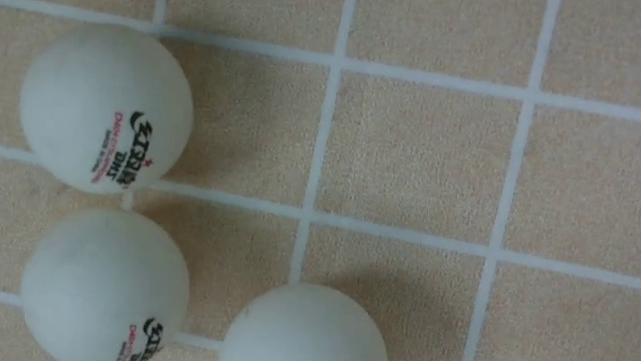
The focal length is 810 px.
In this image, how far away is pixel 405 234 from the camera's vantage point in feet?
0.682

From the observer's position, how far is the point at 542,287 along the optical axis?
8.11 inches

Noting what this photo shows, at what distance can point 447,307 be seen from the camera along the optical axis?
0.682 ft

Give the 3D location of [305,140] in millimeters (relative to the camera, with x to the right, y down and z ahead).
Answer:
(-4, -10, 209)

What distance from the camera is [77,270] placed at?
177mm

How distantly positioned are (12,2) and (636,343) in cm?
18.1

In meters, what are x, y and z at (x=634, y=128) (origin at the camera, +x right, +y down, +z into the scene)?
(0.075, -0.012, 0.203)

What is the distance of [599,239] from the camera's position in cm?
20.5

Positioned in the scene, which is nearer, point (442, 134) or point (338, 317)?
point (338, 317)

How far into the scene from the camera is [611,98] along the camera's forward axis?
20.4cm

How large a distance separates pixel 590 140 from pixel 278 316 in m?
0.088

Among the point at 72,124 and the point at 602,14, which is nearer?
the point at 72,124

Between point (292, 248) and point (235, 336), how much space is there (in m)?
0.035

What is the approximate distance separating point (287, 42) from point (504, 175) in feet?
0.208

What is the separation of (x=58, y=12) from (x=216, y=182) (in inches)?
2.39

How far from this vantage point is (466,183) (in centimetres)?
20.7

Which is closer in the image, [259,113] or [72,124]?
[72,124]

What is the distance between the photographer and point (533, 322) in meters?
0.206

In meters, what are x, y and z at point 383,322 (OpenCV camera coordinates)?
(0.016, 0.037, 0.209)

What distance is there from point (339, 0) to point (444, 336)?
89 millimetres

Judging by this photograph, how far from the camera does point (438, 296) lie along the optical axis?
20.8cm
